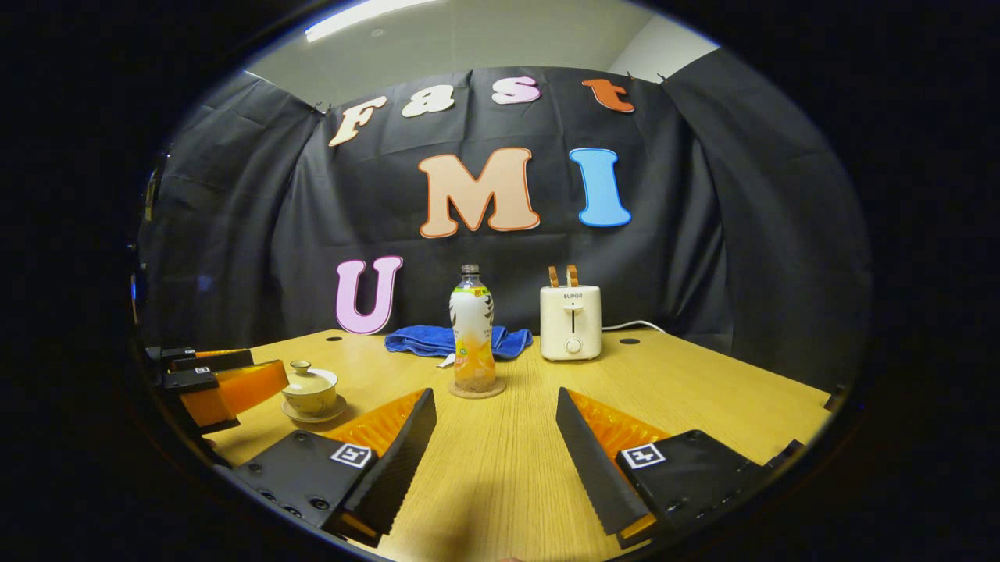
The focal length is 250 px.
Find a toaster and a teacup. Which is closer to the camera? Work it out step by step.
Toaster: at (571, 323), depth ~ 46.2 cm
Teacup: at (311, 386), depth ~ 20.6 cm
Depths: 20.6 < 46.2
Answer: teacup
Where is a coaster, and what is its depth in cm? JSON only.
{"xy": [477, 389], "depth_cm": 35.3}
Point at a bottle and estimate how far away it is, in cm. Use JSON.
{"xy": [471, 332], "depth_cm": 34.4}
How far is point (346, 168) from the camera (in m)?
0.804
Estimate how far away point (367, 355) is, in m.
0.535
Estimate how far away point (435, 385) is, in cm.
38.9
